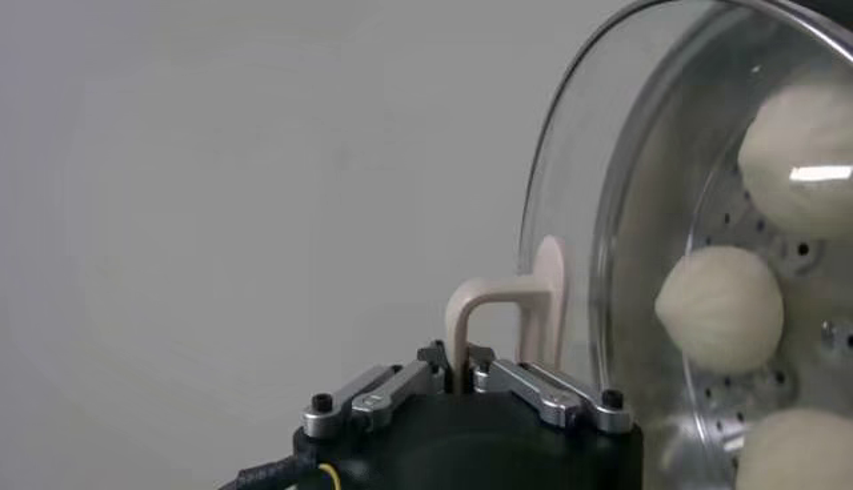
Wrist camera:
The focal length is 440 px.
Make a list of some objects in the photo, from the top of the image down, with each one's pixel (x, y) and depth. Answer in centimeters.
1. white steamed bun: [796, 155]; 19.1 cm
2. white steamed bun: [721, 306]; 24.9 cm
3. white steamed bun: [796, 449]; 18.9 cm

